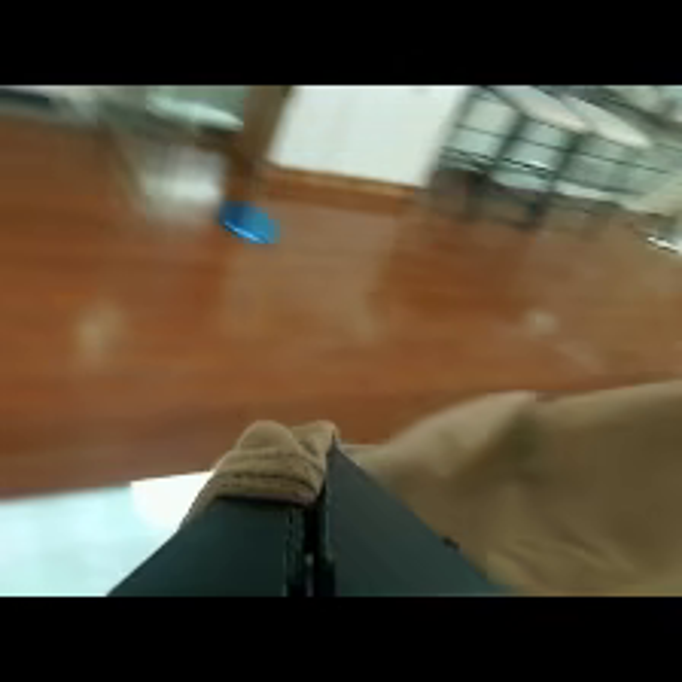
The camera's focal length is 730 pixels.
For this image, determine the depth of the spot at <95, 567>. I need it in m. 0.731 m
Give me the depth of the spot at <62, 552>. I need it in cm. 73.0 cm
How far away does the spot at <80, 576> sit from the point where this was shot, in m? 0.718 m
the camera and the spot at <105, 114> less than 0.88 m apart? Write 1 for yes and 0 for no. 0
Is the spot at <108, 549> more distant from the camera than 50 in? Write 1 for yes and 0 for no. 0
